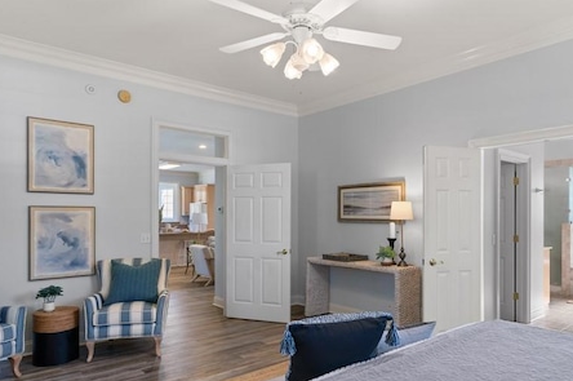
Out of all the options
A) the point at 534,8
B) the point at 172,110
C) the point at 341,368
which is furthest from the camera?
the point at 172,110

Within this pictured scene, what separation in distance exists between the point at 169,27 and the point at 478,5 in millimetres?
2537

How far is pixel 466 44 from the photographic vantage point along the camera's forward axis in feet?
13.1

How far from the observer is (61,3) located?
11.4 feet

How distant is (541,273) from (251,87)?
4.51 m

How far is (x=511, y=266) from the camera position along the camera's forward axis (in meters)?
5.05

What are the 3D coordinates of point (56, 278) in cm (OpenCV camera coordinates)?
(-230, 89, 431)

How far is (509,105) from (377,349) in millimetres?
3030

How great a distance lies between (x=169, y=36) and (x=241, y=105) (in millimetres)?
1855

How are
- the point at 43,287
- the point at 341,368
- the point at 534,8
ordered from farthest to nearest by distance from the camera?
the point at 43,287, the point at 534,8, the point at 341,368

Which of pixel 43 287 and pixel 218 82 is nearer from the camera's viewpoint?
pixel 43 287

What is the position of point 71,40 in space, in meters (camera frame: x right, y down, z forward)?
(-1.98, -1.37, 4.17)

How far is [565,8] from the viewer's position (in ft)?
10.8

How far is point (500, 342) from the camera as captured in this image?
2.09 metres

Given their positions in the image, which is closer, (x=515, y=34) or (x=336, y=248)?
(x=515, y=34)

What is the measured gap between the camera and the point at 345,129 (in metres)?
5.64

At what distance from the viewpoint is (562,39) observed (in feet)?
11.6

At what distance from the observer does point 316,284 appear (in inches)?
216

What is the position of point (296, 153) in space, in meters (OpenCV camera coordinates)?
(0.16, -0.55, 6.40)

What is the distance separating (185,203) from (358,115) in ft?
26.3

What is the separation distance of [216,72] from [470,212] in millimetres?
3165

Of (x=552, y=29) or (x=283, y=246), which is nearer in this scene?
(x=552, y=29)

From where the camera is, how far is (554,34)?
141 inches
